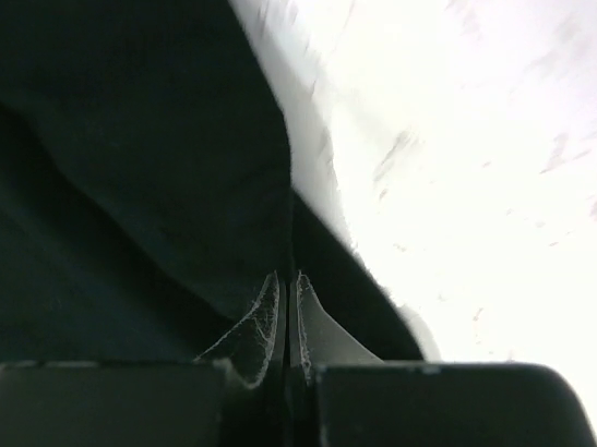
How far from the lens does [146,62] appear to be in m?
0.17

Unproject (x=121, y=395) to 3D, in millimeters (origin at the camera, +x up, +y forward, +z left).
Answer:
(-13, 32, 14)

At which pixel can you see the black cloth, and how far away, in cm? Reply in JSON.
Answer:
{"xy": [78, 125], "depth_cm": 17.8}

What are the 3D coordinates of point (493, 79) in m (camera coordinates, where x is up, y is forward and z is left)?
(0.060, 0.177, -0.081)

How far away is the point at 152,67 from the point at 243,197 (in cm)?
6.5

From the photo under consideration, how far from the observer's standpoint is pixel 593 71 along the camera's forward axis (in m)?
0.18

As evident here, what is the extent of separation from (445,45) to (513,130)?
0.05 metres

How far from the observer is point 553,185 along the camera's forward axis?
7.59 inches

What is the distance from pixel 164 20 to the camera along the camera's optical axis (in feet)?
0.55

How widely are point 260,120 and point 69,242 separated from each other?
102mm

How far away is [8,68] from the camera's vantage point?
17.0 cm

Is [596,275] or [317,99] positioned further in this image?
[596,275]

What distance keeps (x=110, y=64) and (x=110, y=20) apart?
0.055 feet

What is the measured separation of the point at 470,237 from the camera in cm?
20.0

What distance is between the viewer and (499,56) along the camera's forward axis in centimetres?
17.4

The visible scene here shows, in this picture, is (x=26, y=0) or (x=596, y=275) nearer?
(x=26, y=0)

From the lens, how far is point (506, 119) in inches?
7.18
